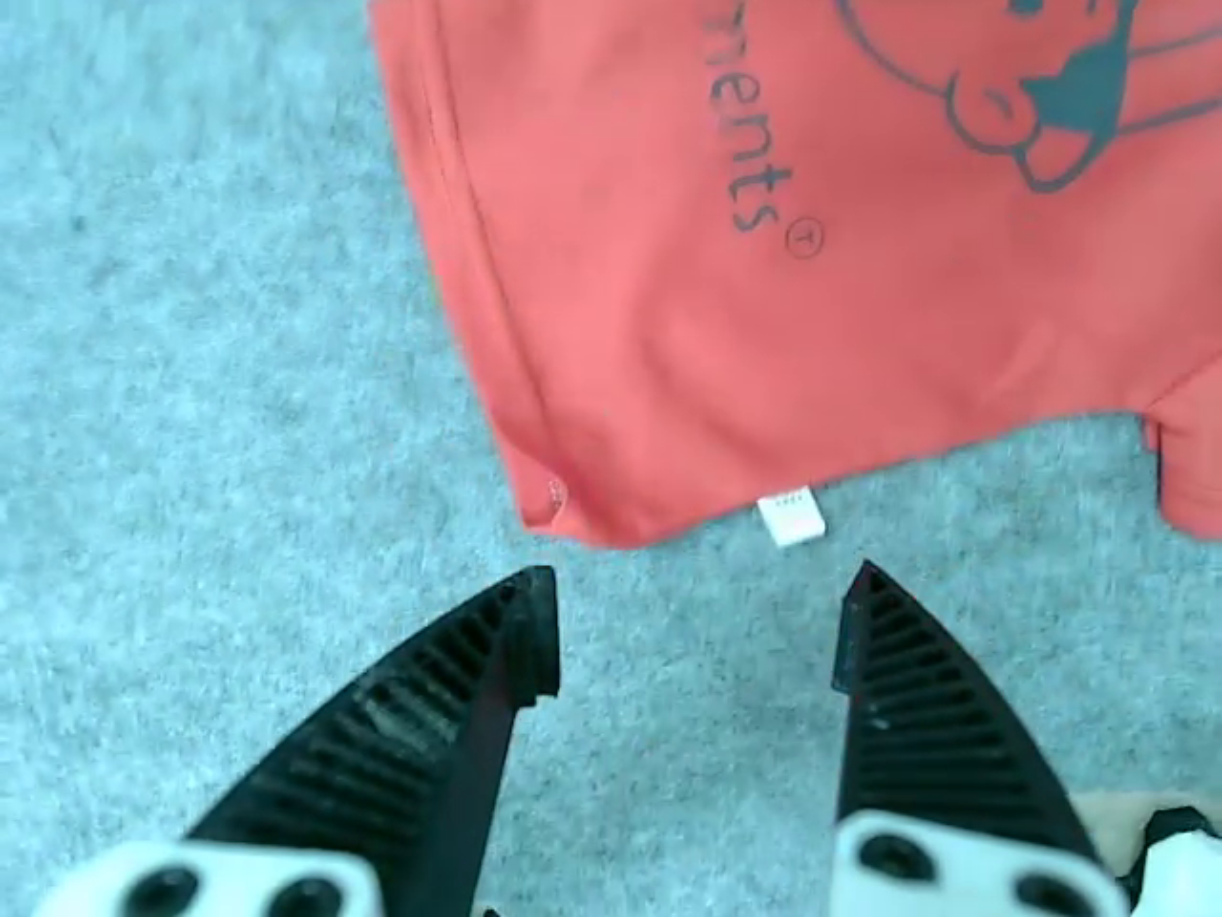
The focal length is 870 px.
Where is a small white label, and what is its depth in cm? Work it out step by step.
Location: (791, 516)
Edge pixels: (763, 527), (819, 508)
Span in pixels = sqrt((819 - 763)**2 + (527 - 508)**2) = 59 px
Real span ~ 1.7 cm
Depth = focal length * real span / span in pixels = 870 * 1.7 / 59 = 25.1 cm
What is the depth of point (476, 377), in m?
0.246
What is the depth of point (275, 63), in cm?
22.9
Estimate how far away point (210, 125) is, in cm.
23.2
